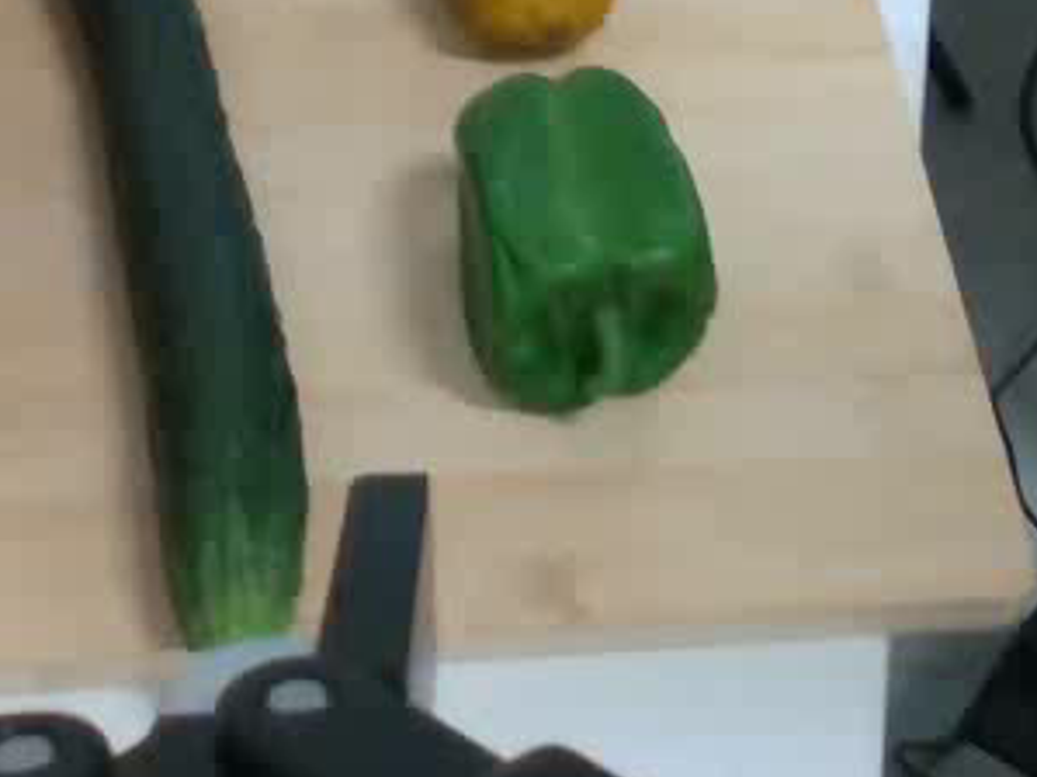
<question>Looking from the camera, where would a wedge on the green pepper seen at (591, 275) stop it from drifting sideways into the cucumber, right or left?</question>
<answer>left</answer>
<question>If you removed whichever of the green pepper seen at (591, 275) or the cucumber is further right in the image, which would remain?</question>
<answer>the cucumber</answer>
